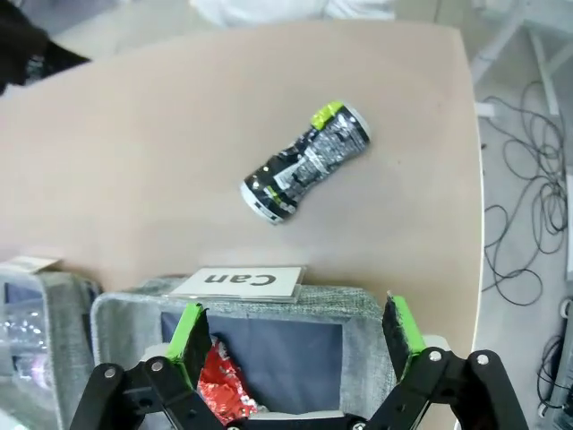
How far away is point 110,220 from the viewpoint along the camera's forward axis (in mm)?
376

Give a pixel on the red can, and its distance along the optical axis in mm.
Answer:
(218, 385), 299 mm

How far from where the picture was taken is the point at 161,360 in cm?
9.4

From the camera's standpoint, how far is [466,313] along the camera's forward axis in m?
0.300

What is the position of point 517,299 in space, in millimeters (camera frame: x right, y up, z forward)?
(899, -302, 1012)

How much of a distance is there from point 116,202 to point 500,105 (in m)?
1.378

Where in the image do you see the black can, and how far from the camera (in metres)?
(304, 161), 0.291 metres

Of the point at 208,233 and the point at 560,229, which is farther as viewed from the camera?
the point at 560,229

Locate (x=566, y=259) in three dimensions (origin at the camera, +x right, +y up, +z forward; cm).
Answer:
(116.1, -15.5, 98.0)

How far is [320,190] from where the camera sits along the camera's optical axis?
0.334 metres

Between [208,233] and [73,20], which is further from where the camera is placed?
[73,20]

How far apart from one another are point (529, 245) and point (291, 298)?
1.220 meters

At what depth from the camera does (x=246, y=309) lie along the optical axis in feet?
0.856

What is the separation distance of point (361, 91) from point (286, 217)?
0.535ft

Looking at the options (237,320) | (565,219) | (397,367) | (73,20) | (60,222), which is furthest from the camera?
(73,20)

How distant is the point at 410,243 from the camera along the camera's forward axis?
0.316m

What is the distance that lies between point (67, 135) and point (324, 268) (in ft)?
1.371

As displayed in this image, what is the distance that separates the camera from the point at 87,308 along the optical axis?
0.338 metres

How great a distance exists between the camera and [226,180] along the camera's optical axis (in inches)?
13.87
